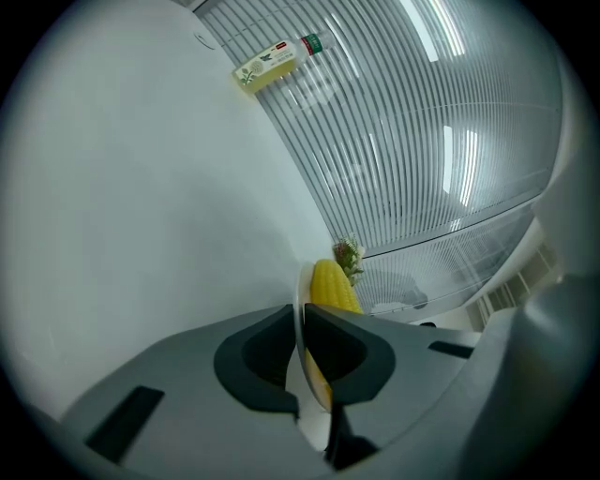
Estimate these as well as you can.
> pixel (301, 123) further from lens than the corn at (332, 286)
yes
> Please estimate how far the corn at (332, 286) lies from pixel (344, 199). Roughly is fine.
Roughly 39 cm in a straight line.
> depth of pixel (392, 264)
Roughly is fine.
The depth is 66 cm.
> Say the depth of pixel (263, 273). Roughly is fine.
14 cm, roughly.
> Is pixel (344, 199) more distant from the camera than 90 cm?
no
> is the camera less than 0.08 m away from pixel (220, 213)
no
